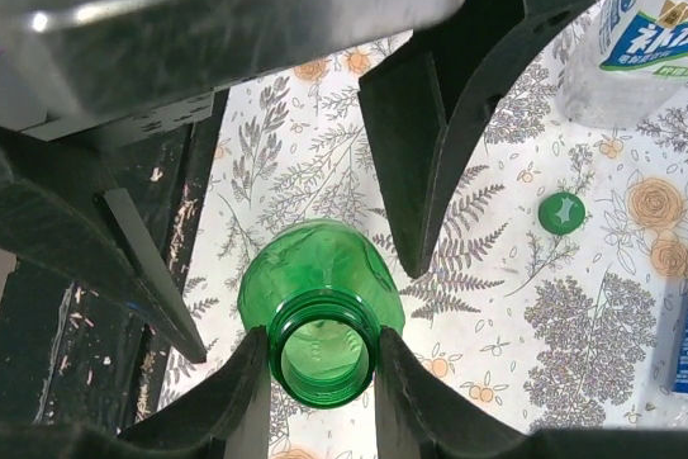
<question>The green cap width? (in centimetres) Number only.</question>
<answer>3</answer>
